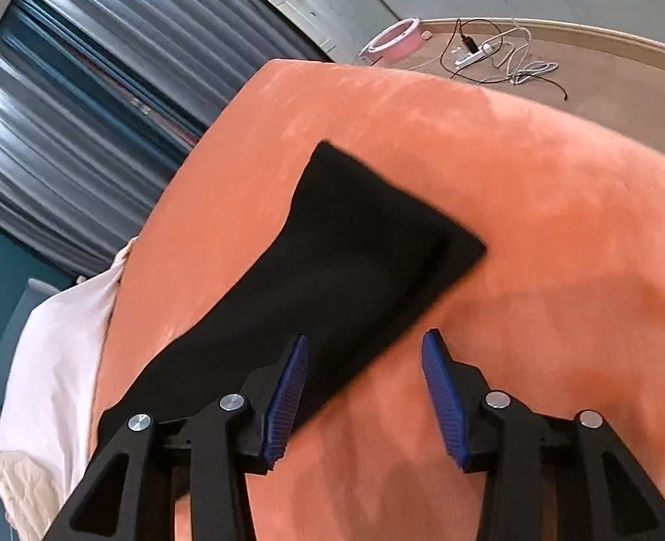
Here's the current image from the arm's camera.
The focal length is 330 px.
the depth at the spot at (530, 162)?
Roughly 14.1 centimeters.
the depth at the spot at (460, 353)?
Roughly 13.1 centimeters.
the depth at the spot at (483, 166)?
Roughly 16.3 centimeters.
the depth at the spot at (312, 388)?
Roughly 17.6 centimeters.
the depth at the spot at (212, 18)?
Roughly 127.1 centimeters.
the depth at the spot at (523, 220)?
Roughly 13.3 centimeters.
